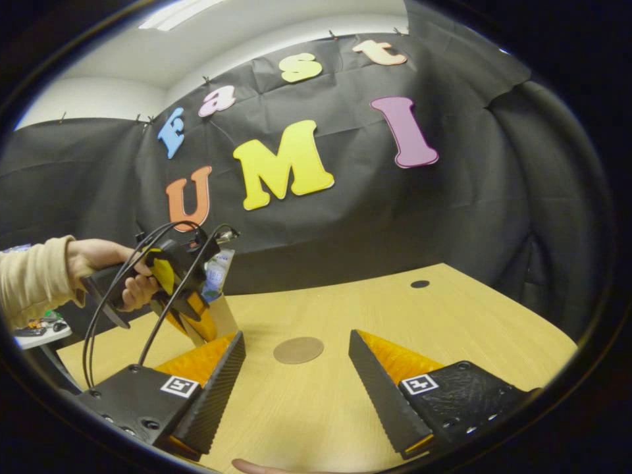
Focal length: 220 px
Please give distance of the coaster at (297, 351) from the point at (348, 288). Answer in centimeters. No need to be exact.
33 cm
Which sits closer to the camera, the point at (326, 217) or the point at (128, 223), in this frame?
The point at (326, 217)
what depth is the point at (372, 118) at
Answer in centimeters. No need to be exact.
57 cm
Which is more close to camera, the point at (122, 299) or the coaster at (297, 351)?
The point at (122, 299)
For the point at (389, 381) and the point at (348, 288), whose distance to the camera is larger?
The point at (348, 288)
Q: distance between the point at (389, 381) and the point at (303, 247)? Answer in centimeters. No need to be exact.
63 cm
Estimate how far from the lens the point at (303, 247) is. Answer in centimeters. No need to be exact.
70 cm
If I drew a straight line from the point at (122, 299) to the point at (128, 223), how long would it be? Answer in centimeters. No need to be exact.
104 cm
